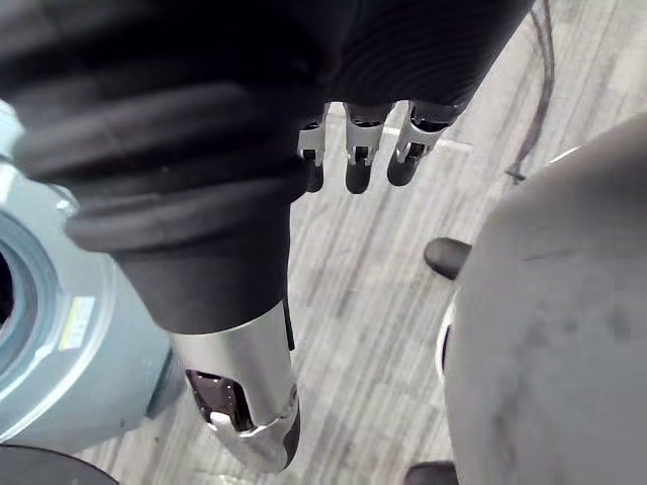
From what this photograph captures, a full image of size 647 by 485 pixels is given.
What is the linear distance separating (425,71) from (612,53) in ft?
2.241

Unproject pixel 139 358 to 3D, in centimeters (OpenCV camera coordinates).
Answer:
(-35.6, 21.2, 61.9)

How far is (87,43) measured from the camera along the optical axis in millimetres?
40

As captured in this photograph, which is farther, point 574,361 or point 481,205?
point 481,205

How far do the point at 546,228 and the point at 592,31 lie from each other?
27.24 inches

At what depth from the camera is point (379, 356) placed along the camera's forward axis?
56.8 cm

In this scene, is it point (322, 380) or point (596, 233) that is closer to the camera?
point (596, 233)

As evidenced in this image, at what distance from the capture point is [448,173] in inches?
22.22

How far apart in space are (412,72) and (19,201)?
1.662 ft

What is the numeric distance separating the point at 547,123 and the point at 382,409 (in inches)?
22.52

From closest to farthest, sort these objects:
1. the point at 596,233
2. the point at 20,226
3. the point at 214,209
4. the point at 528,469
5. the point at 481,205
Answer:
the point at 214,209, the point at 596,233, the point at 528,469, the point at 20,226, the point at 481,205

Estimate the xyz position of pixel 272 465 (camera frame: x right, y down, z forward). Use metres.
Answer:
(-0.014, 0.070, 0.101)

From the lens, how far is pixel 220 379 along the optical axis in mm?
73

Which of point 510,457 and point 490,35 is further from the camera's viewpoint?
point 510,457

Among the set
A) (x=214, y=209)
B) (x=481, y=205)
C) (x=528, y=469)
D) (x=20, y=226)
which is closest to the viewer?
(x=214, y=209)

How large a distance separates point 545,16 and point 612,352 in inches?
29.00

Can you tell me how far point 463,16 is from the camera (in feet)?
0.208

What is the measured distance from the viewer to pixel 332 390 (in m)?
0.592

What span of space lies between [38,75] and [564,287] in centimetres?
11.2

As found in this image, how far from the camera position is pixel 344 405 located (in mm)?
579

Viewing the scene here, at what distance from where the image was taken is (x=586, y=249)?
2.99 inches

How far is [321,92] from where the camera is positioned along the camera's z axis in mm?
60

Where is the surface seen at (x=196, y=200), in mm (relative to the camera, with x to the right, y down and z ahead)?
(-21, -9, 53)
